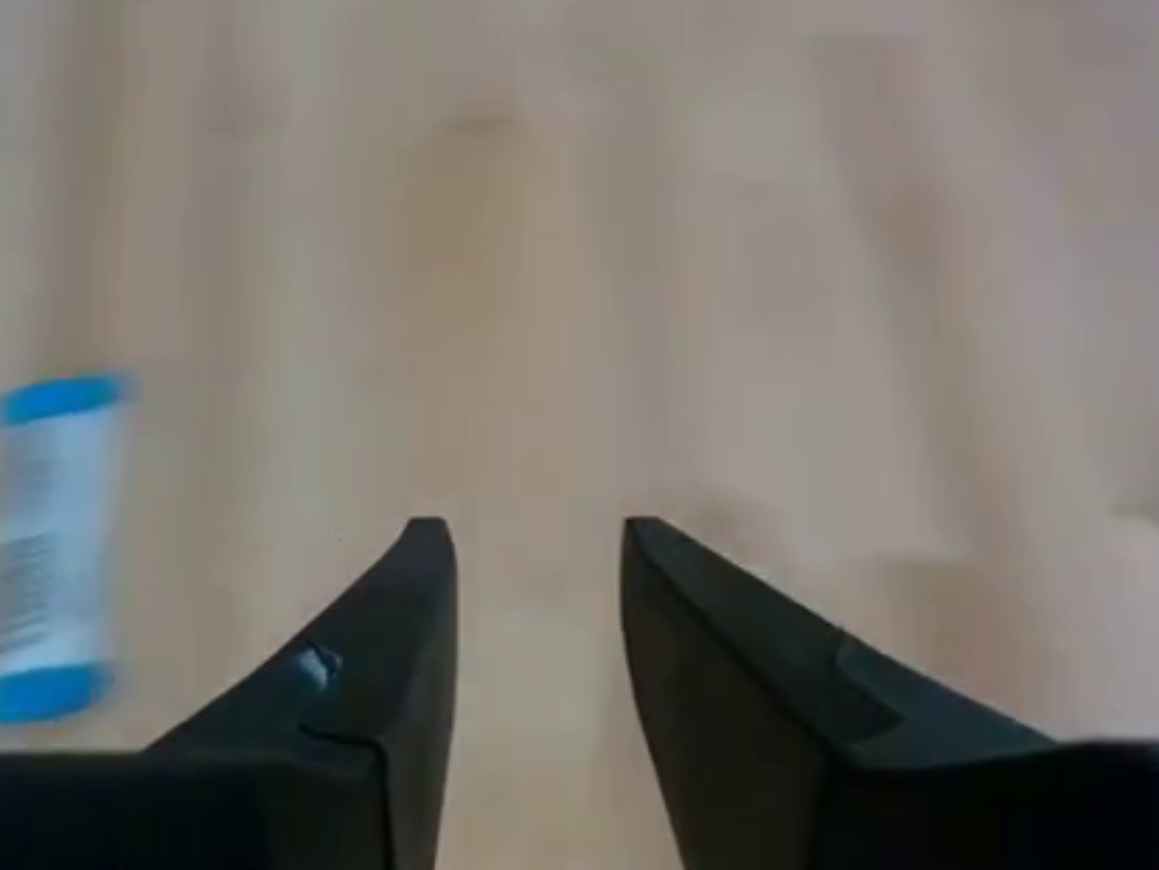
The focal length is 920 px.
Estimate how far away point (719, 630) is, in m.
0.08
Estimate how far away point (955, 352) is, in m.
0.23
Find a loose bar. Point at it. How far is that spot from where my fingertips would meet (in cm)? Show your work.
Where the fingertips would meet: at (561, 567), depth ≈ 10.9 cm
Loose bar: at (46, 545), depth ≈ 25.4 cm
Forward = object depth - fingertip depth = 25.4 - 10.9 = 14.5 cm
Right of the fingertips ≈ -12.9 cm
Down from the fingertips ≈ 1.9 cm
Total distance = sqrt(forward^2 + right^2 + down^2) = sqrt(14.5^2 + (-12.9)^2 + 1.9^2) = 19.5 cm
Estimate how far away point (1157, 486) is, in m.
0.21
